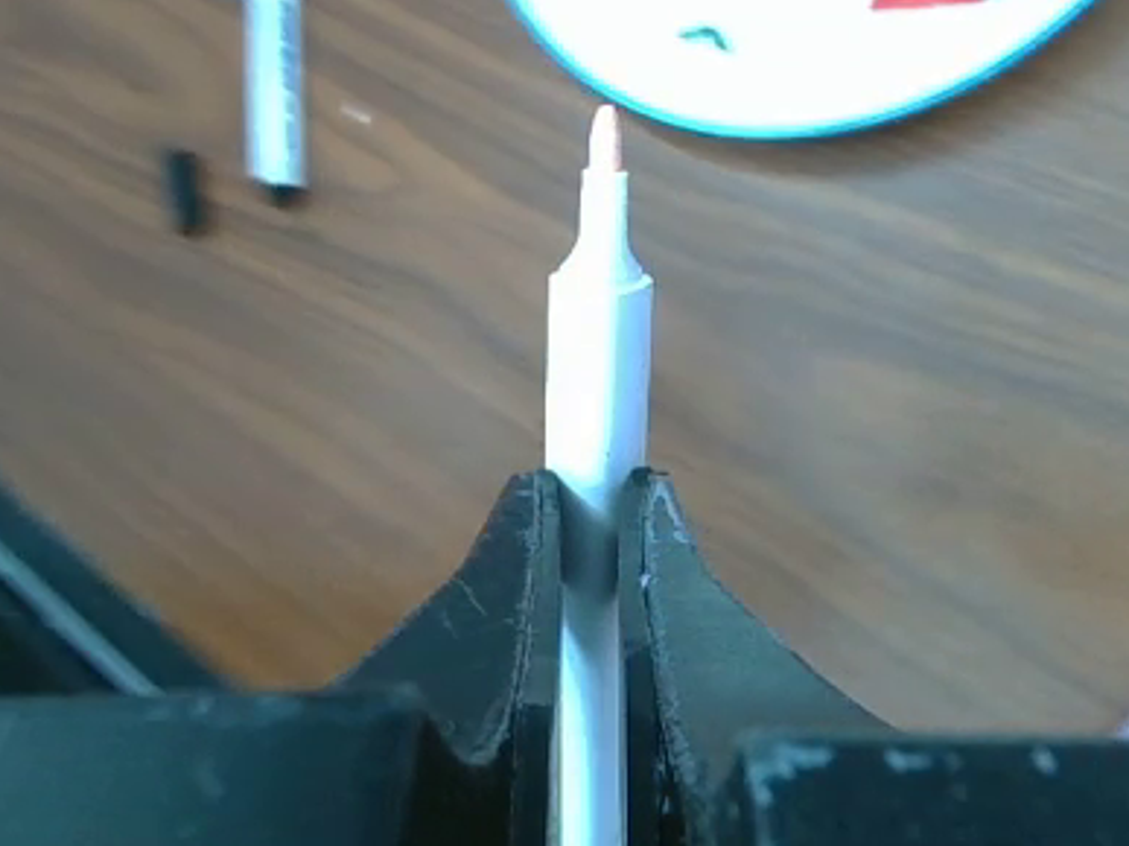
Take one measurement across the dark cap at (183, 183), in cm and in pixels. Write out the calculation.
Actual size ~ 3.2 cm
Endpoints: (179, 151), (192, 237)
Size in pixels = sqrt((192 - 179)**2 + (237 - 151)**2) = 87 px
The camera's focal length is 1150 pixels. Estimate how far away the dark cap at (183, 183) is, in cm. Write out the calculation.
Distance from the camera = focal length * actual size / size in pixels = 1150 * 3.2 / 87 = 42.3 cm
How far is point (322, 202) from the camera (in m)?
0.389
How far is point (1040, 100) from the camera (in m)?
0.288
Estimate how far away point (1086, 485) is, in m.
0.277
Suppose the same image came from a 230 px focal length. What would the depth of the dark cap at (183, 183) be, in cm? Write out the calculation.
Distance from the camera = focal length * actual size / size in pixels = 230 * 3.2 / 87 = 8.5 cm
